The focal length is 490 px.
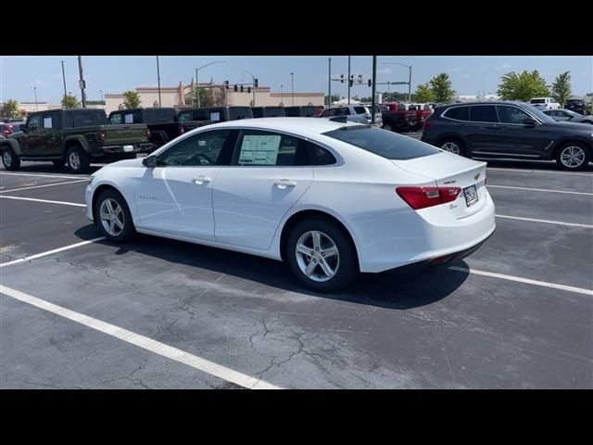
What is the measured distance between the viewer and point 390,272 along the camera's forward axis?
4.23 m

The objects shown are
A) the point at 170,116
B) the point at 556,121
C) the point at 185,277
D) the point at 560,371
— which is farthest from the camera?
the point at 170,116

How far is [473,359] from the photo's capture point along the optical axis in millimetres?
3381

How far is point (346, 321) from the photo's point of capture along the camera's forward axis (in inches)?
158

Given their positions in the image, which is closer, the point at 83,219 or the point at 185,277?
the point at 185,277

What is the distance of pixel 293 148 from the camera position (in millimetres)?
4785

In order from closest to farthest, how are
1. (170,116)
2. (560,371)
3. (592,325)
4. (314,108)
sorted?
(560,371), (592,325), (170,116), (314,108)

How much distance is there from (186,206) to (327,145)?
182 centimetres

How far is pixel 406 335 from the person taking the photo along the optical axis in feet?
12.3

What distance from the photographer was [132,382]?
3178mm

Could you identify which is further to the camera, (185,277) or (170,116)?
(170,116)

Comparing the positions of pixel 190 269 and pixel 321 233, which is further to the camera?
pixel 190 269

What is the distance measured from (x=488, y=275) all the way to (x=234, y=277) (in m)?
2.59

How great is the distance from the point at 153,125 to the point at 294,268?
14.5 metres

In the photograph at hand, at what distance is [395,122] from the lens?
1133 inches

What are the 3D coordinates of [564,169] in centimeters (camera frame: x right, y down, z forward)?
(666, -132, 1224)

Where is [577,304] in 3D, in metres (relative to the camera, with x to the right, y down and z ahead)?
(2.43, 0.71, 4.27)

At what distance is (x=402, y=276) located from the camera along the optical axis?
16.5 ft

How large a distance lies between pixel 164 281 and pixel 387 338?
2457 mm

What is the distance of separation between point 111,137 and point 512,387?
42.5ft

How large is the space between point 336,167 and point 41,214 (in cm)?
625

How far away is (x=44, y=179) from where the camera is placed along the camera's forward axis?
1325 centimetres

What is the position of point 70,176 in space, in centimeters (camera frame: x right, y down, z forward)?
(-622, -126, 1359)
